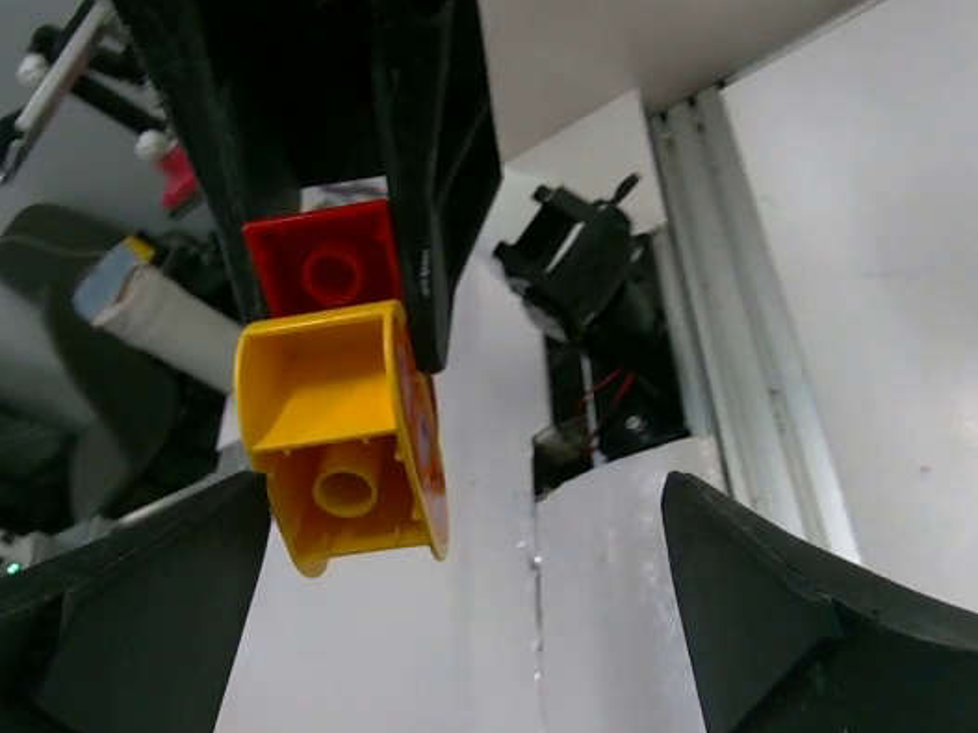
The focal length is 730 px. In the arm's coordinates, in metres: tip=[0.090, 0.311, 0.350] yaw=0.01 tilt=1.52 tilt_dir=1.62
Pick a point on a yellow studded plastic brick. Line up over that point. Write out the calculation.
Yellow studded plastic brick: pixel (336, 409)
Going straight down, the gripper lands at: (462, 487)
Offset right in the image ≈ -0.011 m
Offset up in the image ≈ 0.008 m
Image right, in the arm's axes = (cos(yaw), sin(yaw)) = (cos(0.01), sin(0.01)) = (1.000, 0.010)
Image up, in the arm's axes = (-sin(yaw), cos(yaw)) = (-0.010, 1.000)
Move = offset right * image right + offset up * image up = -0.011 * (1.000, 0.010) + 0.008 * (-0.010, 1.000) = (-0.011, 0.008) m
New position = tip + move = (0.090, 0.311) + (-0.011, 0.008) = (0.079, 0.319) m
Distance to move = sqrt((-0.011)^2 + 0.008^2) = 0.014 m
Lined up before the move (within 0.02 m)? 0.014 < 0.02, so yes
